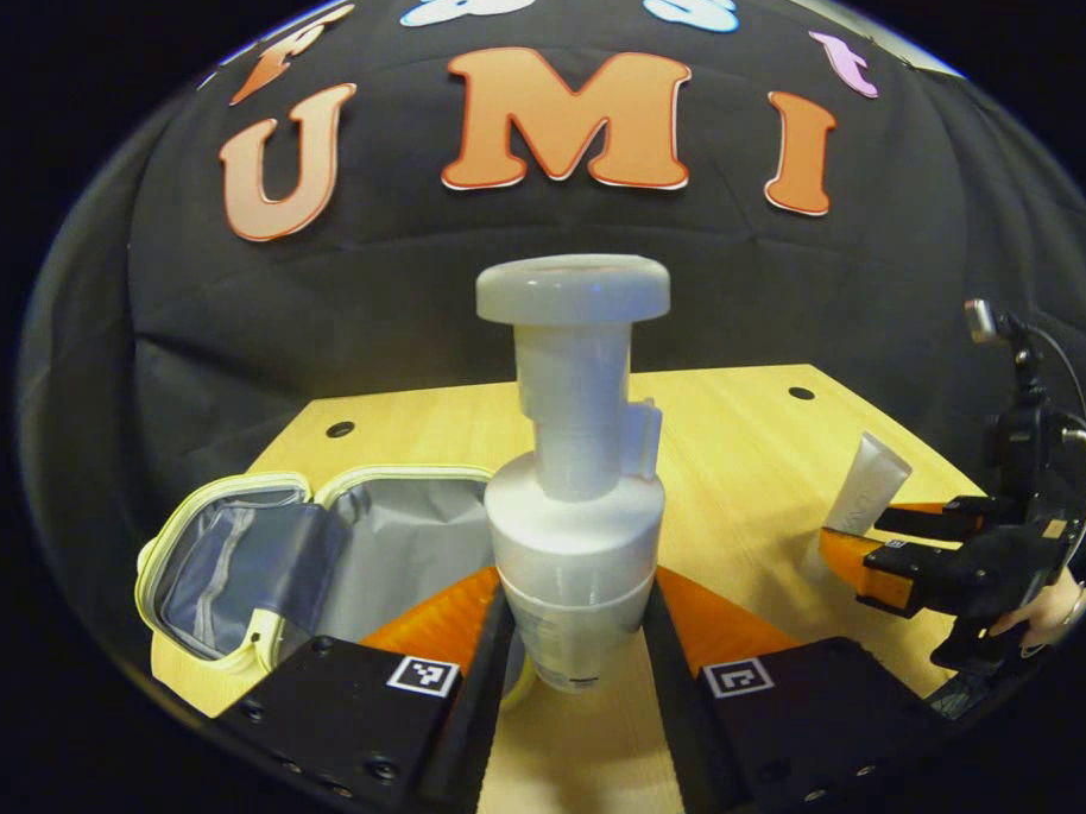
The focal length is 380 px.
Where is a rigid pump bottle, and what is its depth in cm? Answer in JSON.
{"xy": [573, 496], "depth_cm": 8.9}
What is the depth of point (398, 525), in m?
0.384
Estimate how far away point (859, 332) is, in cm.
74.1
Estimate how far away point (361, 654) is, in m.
0.061
